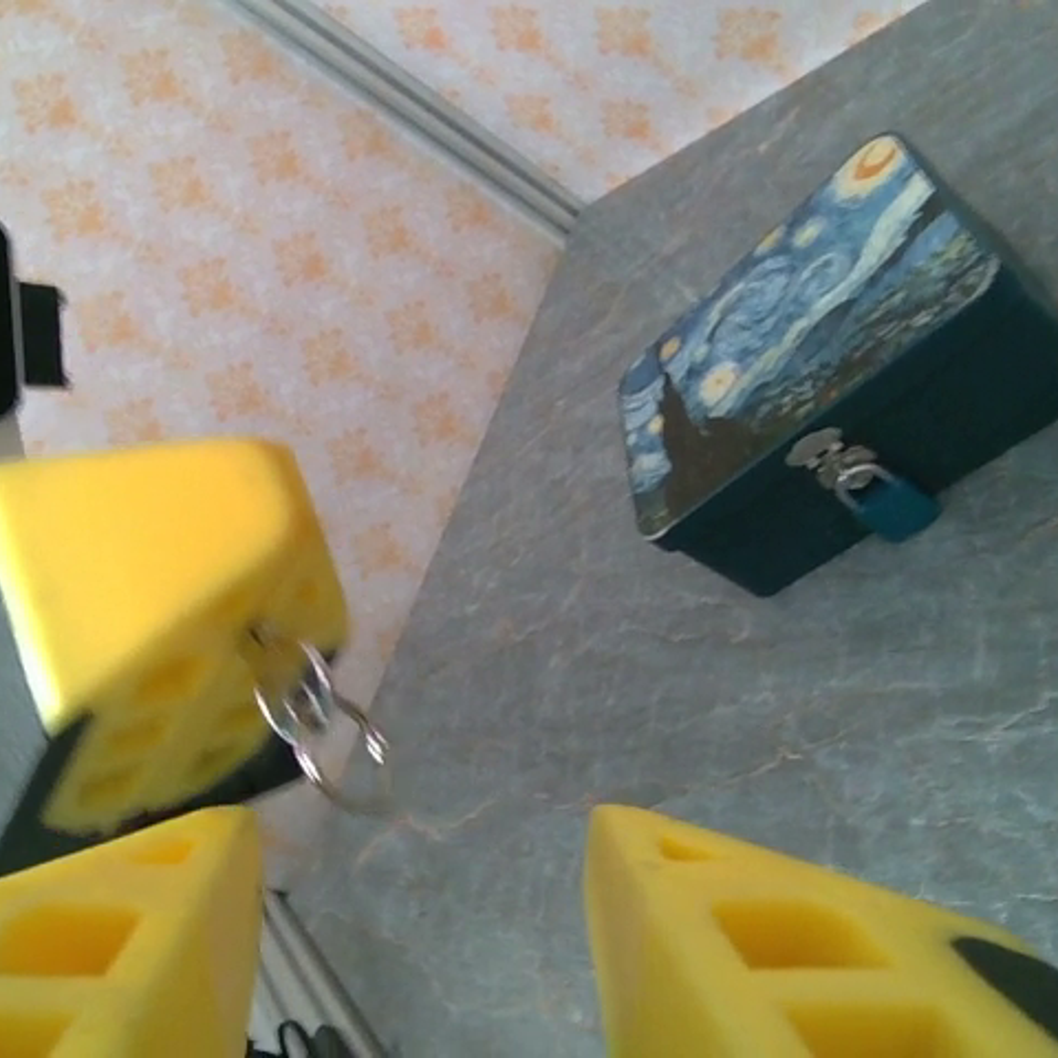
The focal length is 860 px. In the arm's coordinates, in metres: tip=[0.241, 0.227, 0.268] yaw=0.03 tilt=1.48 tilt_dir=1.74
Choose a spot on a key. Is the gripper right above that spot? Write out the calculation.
Key: pixel (307, 713)
Where the gripper would land: right of the picture
Gap right in the picture ~ -0.033 m
Gap up in the picture ~ 0.043 m
Picture right, in the arm's axes = (cos(yaw), sin(yaw)) = (cos(0.03), sin(0.03)) = (1.000, 0.030)
Picture up, in the arm's axes = (-sin(yaw), cos(yaw)) = (-0.030, 1.000)
Move = gap right * picture right + gap up * picture up = -0.033 * (1.000, 0.030) + 0.043 * (-0.030, 1.000) = (-0.034, 0.042) m
Target = tip + move = (0.241, 0.227) + (-0.034, 0.042) = (0.207, 0.269) m
Distance to move = sqrt((-0.034)**2 + 0.042**2) = 0.054 m
Lined up (within 0.02 m)? 0.054 >= 0.02, so no
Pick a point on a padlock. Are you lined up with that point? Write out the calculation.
Padlock: pixel (880, 503)
Where the gripper would land: right of the picture
Gap right in the picture ~ 0.011 m (measured in the arm's xy plane; from this camera angle, the point appears left of the landing spot)
Gap up in the picture ~ 0.235 m
Picture right, in the arm's axes = (cos(yaw), sin(yaw)) = (cos(0.03), sin(0.03)) = (1.000, 0.030)
Picture up, in the arm's axes = (-sin(yaw), cos(yaw)) = (-0.030, 1.000)
Move = gap right * picture right + gap up * picture up = 0.011 * (1.000, 0.030) + 0.235 * (-0.030, 1.000) = (0.004, 0.235) m
Target = tip + move = (0.241, 0.227) + (0.004, 0.235) = (0.245, 0.462) m
Distance to move = sqrt(0.004**2 + 0.235**2) = 0.235 m
Lined up (within 0.02 m)? 0.235 >= 0.02, so no
